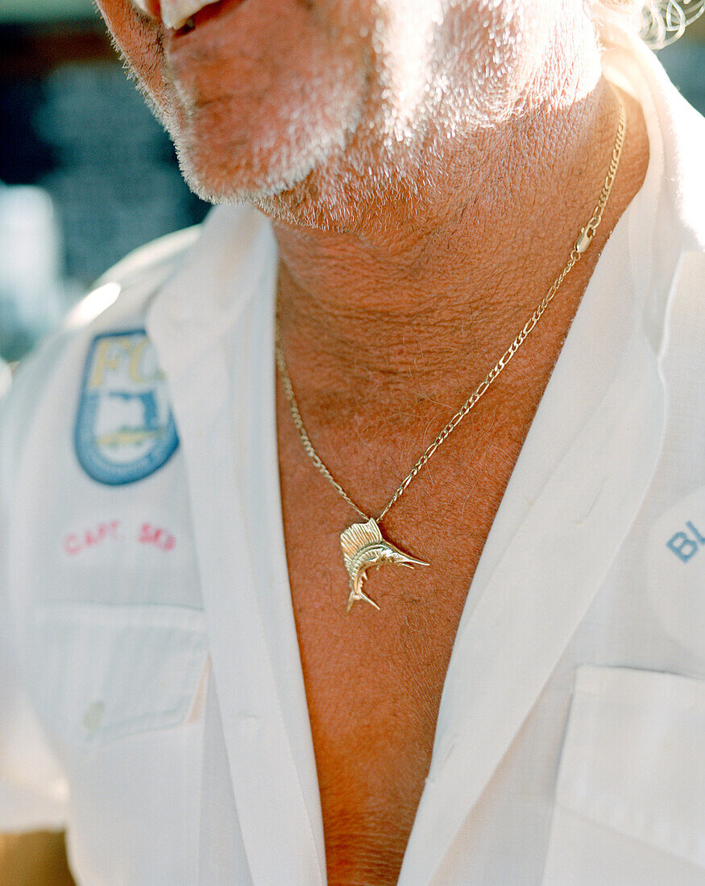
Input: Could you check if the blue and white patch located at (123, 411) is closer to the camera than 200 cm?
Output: Yes.
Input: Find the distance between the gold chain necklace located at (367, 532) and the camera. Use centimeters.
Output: 58.7 cm from the camera.
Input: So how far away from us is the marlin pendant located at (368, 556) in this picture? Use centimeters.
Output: Its depth is about 58.0 cm.
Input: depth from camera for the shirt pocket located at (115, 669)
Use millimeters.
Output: Roughly 609 mm.
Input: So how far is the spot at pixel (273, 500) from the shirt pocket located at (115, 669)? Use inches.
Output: Looks like 4.3 in.
